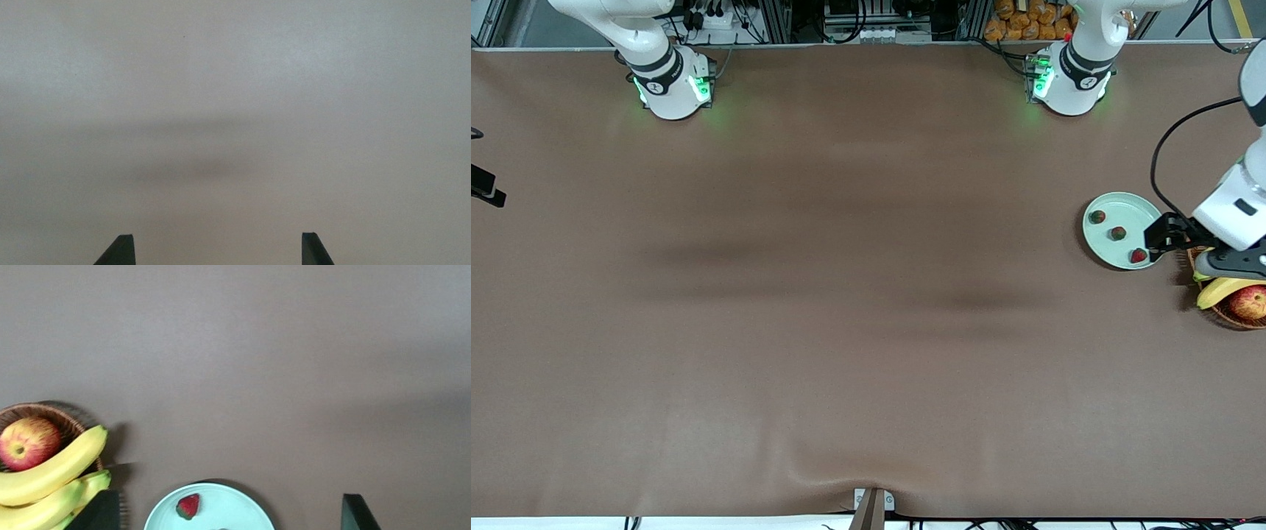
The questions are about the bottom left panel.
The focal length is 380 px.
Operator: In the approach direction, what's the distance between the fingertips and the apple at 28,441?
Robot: approximately 13.1 in
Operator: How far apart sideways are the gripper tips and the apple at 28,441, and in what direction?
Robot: left: 11.5 in
